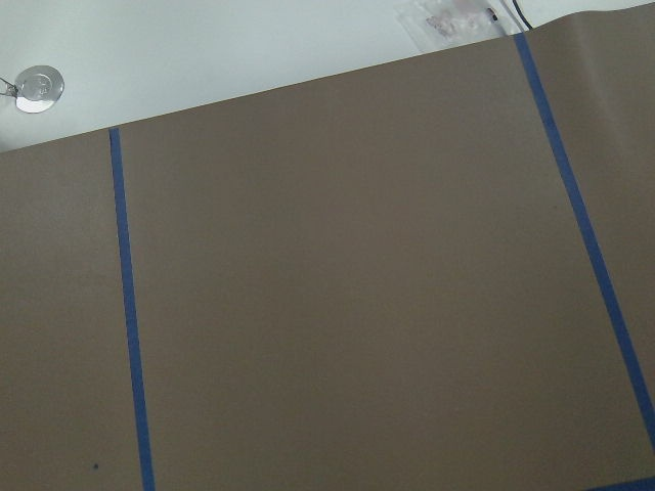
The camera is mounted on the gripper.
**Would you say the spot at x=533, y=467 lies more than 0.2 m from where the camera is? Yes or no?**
yes

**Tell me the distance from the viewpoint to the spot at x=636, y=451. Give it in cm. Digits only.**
38.0

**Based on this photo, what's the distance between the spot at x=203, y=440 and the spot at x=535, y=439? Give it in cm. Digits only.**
26.7

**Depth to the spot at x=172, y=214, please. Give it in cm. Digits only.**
45.4

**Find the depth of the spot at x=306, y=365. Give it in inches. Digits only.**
16.2

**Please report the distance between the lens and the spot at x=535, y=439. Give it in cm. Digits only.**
38.9

